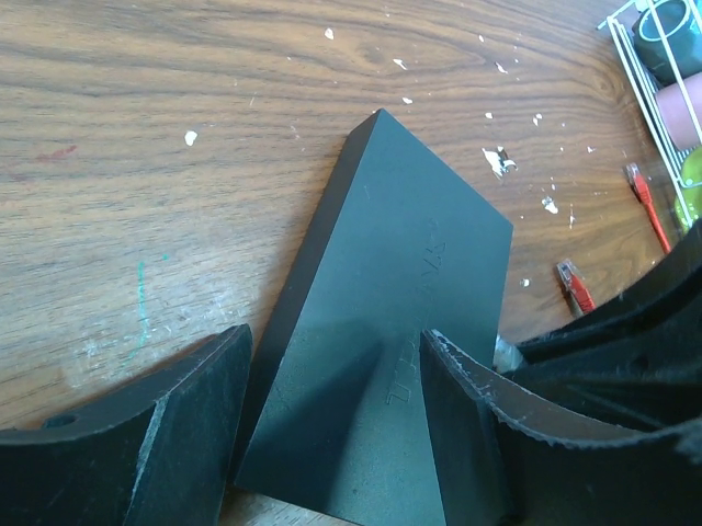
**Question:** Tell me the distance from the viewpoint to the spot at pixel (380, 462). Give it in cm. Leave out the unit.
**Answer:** 14.8

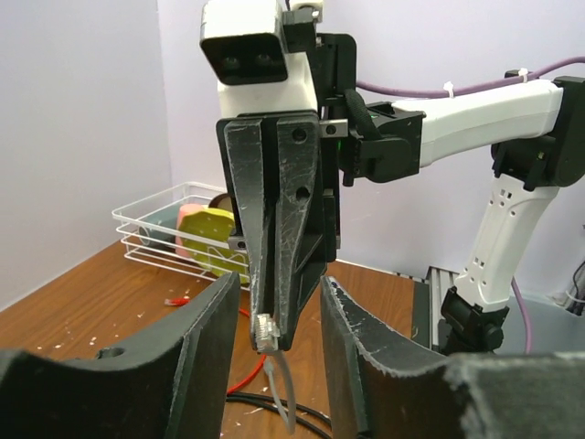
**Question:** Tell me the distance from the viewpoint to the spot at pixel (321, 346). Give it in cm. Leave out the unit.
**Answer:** 62.3

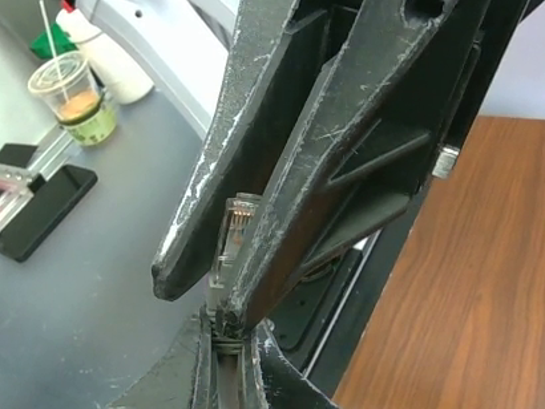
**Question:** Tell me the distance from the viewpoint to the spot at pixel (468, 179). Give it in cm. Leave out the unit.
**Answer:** 56.6

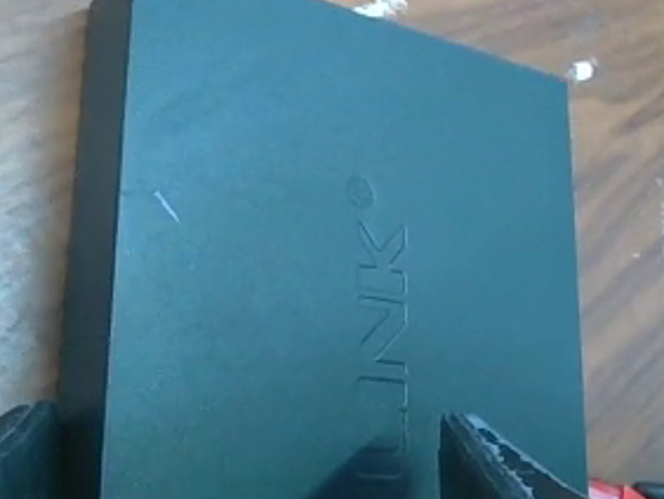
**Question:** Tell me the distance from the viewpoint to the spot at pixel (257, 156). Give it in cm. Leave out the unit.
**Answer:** 15.2

